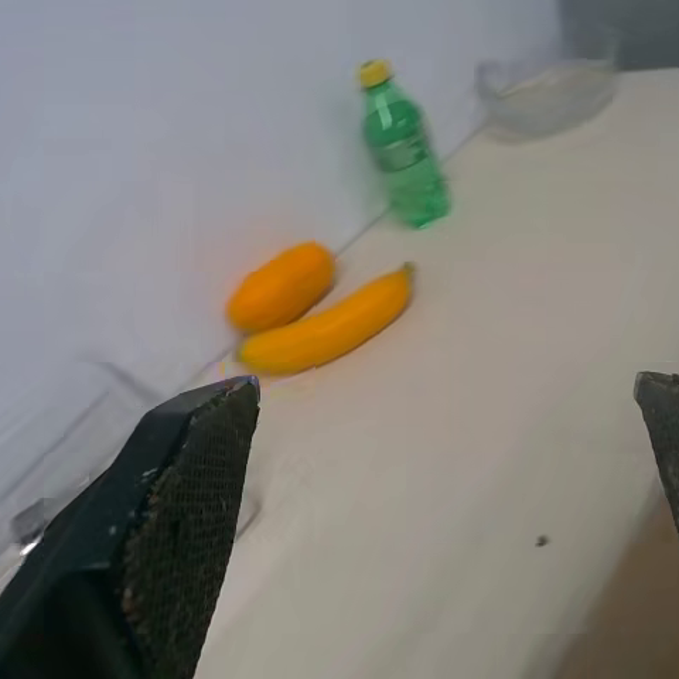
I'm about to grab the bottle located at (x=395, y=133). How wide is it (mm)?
54 mm
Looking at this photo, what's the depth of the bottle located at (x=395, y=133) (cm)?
50.7 cm
